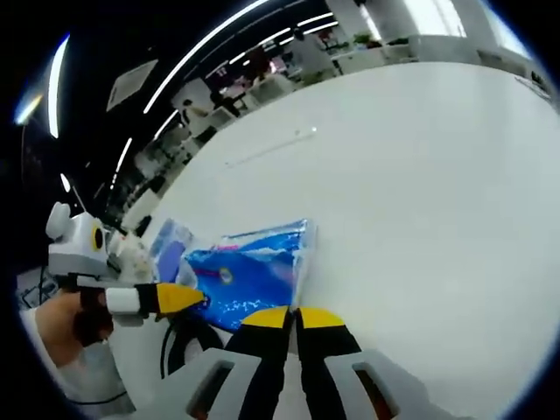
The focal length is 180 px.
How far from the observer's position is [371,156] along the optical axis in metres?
0.198

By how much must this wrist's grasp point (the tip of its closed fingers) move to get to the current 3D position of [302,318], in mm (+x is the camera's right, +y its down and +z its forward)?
(-4, -1, -38)

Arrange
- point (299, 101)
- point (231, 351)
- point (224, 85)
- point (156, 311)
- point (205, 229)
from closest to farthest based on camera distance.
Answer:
1. point (231, 351)
2. point (156, 311)
3. point (205, 229)
4. point (299, 101)
5. point (224, 85)

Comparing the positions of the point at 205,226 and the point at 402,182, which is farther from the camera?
the point at 205,226

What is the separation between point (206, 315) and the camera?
15.3 cm

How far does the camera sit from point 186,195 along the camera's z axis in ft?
1.544

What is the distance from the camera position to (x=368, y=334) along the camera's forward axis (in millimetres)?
94

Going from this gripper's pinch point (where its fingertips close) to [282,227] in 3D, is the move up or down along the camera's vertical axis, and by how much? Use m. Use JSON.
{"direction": "up", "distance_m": 0.047}

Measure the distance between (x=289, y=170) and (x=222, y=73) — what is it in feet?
11.494

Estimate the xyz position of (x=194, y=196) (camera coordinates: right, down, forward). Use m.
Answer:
(-0.238, -0.056, 0.420)

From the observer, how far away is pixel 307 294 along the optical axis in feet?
0.443

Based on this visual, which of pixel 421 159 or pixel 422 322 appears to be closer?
pixel 422 322

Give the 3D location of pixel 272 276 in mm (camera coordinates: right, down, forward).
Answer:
(-13, 43, 132)

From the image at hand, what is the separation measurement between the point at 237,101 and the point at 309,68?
5.224ft

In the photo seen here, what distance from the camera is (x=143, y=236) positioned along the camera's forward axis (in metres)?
0.510

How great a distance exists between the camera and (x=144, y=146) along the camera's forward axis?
3659mm

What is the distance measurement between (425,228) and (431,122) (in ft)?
0.622

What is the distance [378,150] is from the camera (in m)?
0.197

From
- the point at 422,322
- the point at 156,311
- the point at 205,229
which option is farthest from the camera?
the point at 205,229

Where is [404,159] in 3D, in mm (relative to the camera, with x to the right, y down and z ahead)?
(127, -65, 168)

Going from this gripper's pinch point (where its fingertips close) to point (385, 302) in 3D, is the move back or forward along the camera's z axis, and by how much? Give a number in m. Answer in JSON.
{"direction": "back", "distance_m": 0.025}

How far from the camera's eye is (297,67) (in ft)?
8.104

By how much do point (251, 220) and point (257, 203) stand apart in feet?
0.098

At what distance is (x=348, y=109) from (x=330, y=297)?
1.152ft

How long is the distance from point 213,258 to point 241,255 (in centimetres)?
3.4

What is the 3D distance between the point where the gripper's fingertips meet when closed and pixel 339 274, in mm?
31

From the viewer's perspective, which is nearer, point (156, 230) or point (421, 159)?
point (421, 159)
